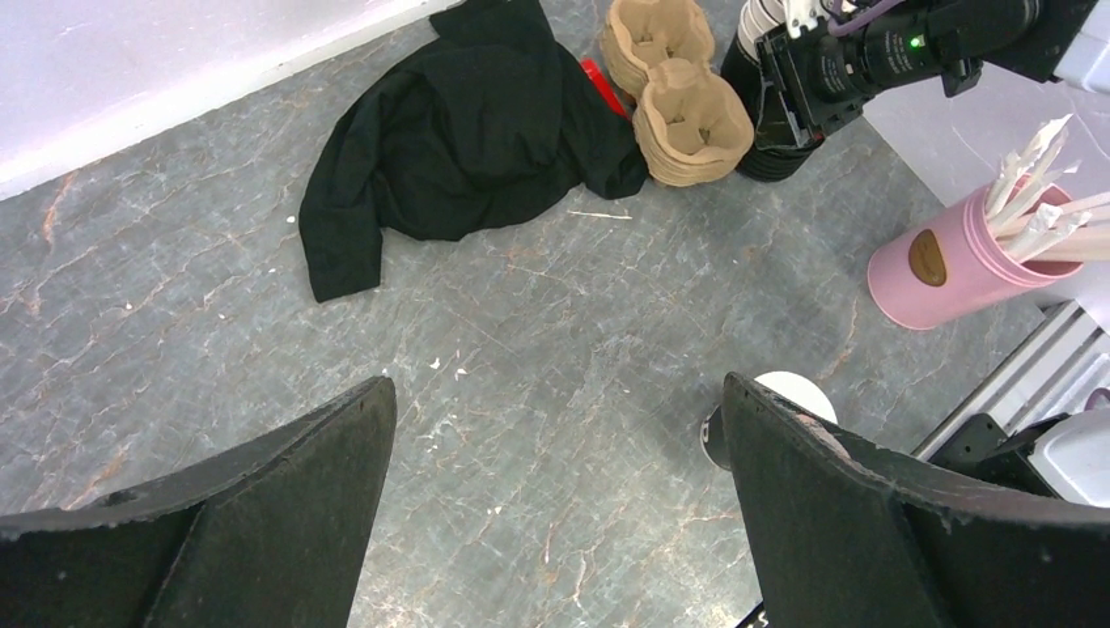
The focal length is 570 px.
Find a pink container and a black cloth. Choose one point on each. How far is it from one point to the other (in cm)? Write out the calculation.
Pink container: pixel (941, 274), depth ~ 53.8 cm
Black cloth: pixel (483, 127), depth ~ 53.5 cm
Gap in the image plane ~ 46.0 cm
Depth gap = 53.8 - 53.5 = 0.3 cm
Distance = sqrt(gap in the image plane**2 + depth gap**2) = sqrt(46.0**2 + 0.3**2) = 46.0 cm
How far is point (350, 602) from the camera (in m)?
0.12
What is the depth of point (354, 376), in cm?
51.7
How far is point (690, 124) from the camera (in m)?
0.61
